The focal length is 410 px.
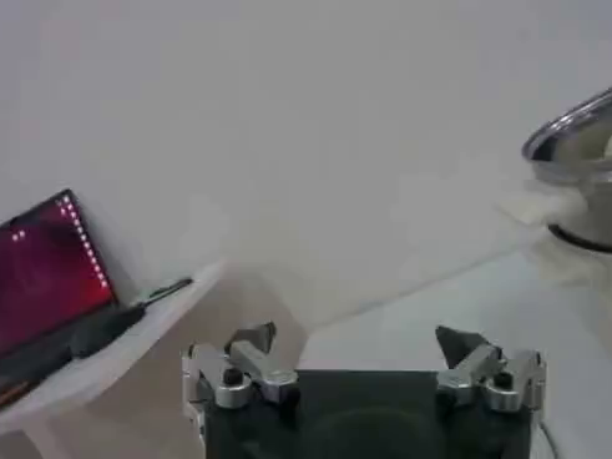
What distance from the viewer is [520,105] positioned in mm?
619

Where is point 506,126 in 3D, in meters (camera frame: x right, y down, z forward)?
(0.321, -0.164, 0.632)

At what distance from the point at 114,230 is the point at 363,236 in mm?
516

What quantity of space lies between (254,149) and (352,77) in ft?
0.70

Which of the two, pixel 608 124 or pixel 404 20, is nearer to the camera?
pixel 608 124

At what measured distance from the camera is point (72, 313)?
895 mm

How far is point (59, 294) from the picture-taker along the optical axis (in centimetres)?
90.0

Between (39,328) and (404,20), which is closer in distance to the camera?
(404,20)

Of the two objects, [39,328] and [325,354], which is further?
[39,328]

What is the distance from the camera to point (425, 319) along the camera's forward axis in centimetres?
63.3

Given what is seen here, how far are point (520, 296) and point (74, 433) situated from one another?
1.12m

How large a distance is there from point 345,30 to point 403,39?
0.09 metres

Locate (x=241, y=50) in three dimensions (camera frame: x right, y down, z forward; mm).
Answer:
(-109, -305, 708)

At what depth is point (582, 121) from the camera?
16.43 inches

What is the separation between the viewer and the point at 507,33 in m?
0.59

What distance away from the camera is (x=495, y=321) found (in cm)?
53.6

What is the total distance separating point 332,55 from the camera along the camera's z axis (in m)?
0.67

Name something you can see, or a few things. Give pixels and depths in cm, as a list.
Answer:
- laptop (28,275): 91.5 cm
